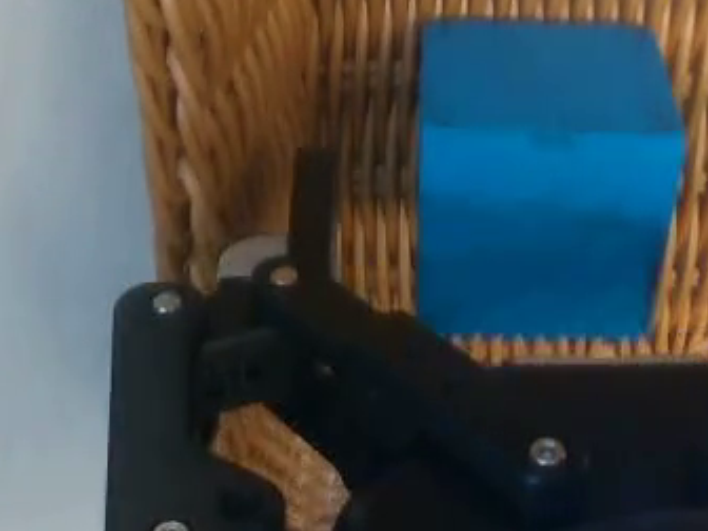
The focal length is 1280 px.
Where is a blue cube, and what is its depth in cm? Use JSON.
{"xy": [540, 175], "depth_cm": 23.7}
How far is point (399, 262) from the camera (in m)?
0.316
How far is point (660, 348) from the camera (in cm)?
33.1
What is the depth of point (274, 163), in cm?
27.5
